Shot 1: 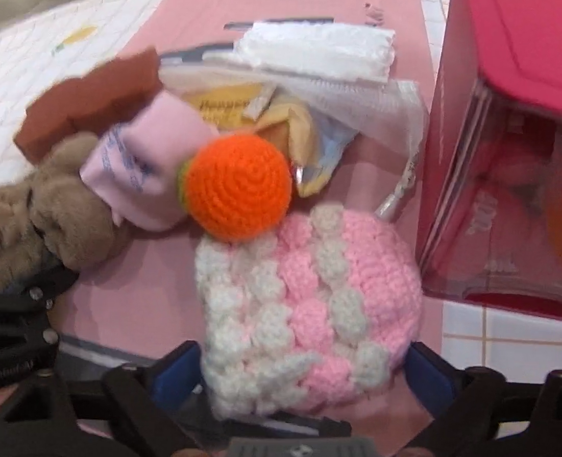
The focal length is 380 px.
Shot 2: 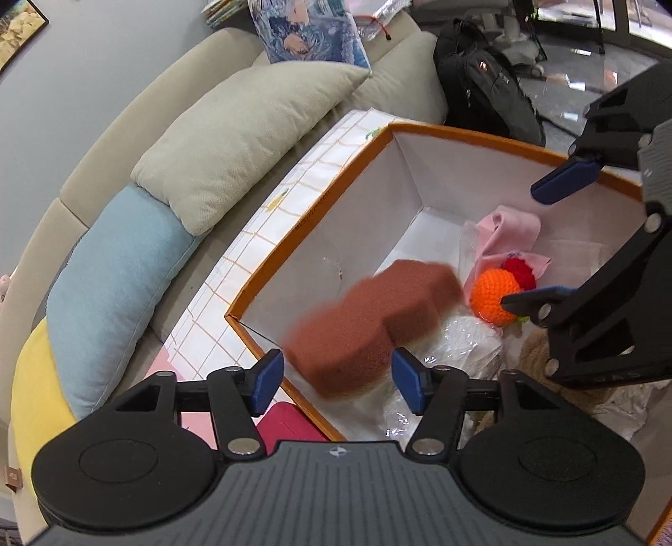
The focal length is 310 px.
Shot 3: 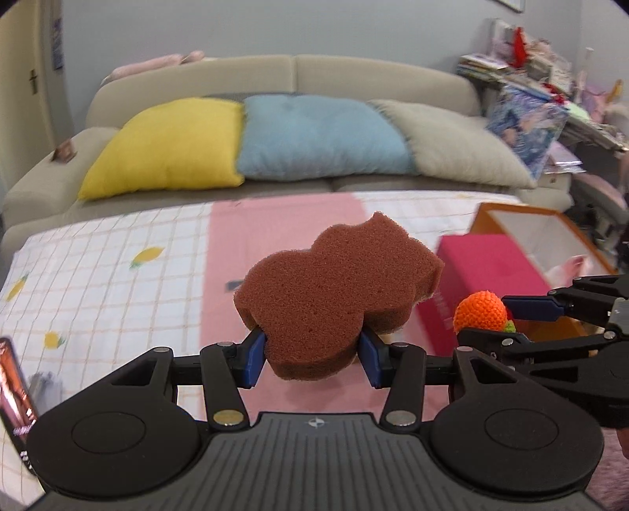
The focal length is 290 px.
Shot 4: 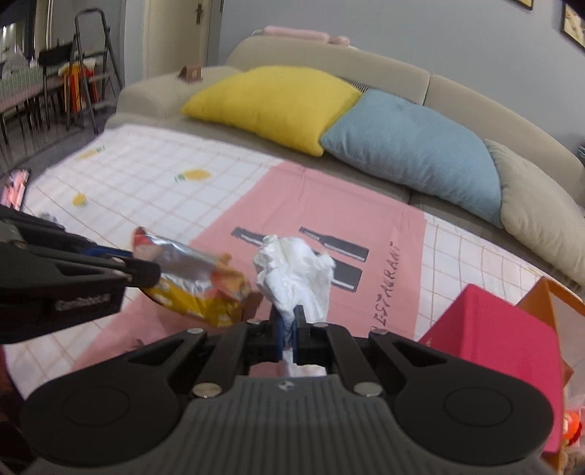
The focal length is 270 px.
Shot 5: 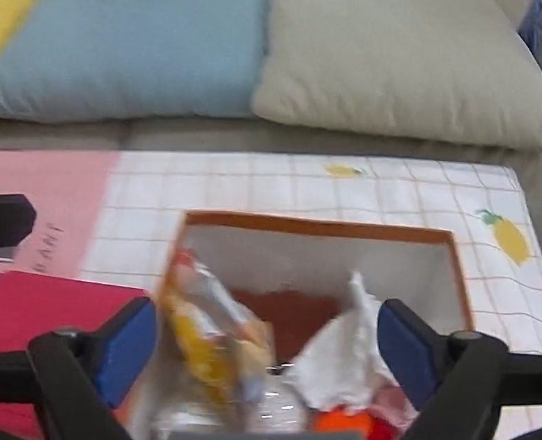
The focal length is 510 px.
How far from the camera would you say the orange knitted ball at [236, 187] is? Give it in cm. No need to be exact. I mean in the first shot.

Close to 14 cm.

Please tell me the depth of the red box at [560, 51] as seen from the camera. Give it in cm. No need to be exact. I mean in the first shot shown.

That's 8 cm.

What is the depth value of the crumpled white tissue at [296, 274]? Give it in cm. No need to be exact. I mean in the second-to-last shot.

Maybe 14 cm.

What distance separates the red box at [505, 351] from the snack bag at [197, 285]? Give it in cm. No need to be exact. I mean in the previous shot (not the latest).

Approximately 23 cm.

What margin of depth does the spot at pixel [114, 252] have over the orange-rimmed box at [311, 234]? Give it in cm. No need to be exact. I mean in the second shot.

Around 21 cm, I think.

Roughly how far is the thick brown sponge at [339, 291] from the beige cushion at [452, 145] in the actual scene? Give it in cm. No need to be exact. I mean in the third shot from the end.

It comes to 69 cm.

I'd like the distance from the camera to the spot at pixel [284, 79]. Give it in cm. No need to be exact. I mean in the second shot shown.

Depth: 50 cm.

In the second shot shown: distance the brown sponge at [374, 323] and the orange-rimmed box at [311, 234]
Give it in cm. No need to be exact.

Roughly 11 cm.

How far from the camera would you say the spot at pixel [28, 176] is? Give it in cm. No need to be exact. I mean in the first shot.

About 19 cm from the camera.

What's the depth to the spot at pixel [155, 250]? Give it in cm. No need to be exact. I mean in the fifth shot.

53 cm.

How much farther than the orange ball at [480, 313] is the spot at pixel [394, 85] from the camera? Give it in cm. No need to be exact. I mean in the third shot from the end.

The spot at pixel [394, 85] is farther by 98 cm.

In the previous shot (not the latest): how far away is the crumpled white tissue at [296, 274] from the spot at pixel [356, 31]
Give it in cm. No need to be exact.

About 144 cm, straight-line.

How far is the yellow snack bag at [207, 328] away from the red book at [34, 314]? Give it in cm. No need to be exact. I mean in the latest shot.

~12 cm

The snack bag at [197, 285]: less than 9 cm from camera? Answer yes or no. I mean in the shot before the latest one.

No

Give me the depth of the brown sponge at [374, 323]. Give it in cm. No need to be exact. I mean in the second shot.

About 15 cm from the camera.

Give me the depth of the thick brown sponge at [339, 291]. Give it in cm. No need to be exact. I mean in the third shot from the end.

Estimated at 15 cm.

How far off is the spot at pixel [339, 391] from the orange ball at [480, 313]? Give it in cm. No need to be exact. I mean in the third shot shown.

approx 18 cm

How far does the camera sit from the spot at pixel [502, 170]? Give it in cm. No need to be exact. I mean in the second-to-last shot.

50 cm from the camera.

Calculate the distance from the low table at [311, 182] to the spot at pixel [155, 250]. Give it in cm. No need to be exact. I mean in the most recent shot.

Best guess: 20 cm.

